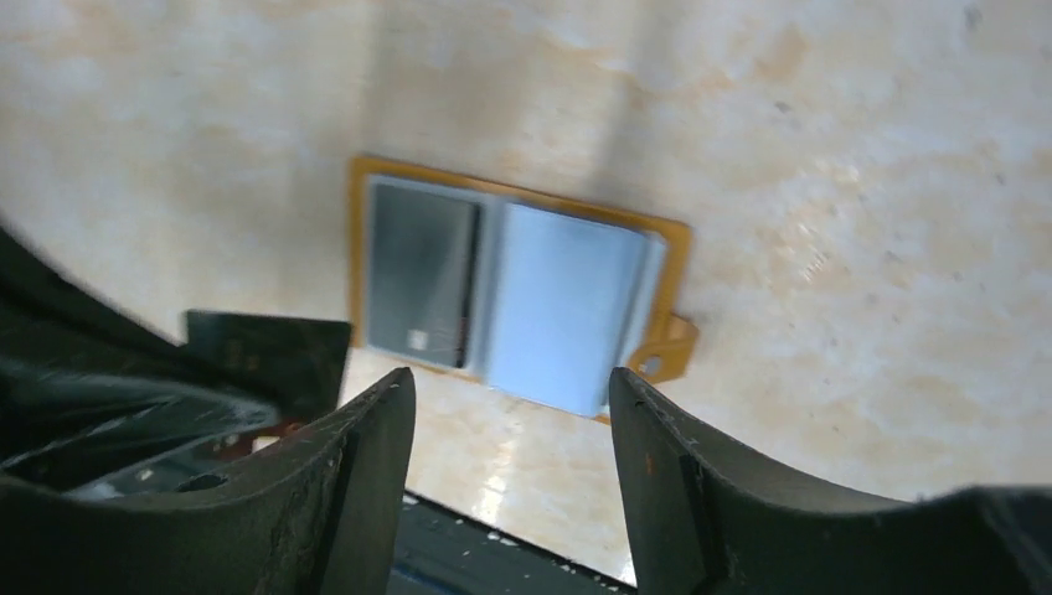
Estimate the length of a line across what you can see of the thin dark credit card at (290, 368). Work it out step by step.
Real size ≈ 4.9 cm
Endpoints: (205, 361), (343, 373)
Size in pixels = √((343 - 205)² + (373 - 361)²) = 139 px
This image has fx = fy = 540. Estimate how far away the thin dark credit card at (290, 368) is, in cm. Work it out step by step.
Distance from the camera = focal length · real size / size in pixels = 540 · 4.9 / 139 = 19.0 cm
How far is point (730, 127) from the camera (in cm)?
20.7
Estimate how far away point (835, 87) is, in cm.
19.3
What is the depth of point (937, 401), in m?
0.22
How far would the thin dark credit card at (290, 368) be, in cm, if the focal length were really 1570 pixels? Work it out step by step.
Distance from the camera = focal length · real size / size in pixels = 1570 · 4.9 / 139 = 55.3 cm
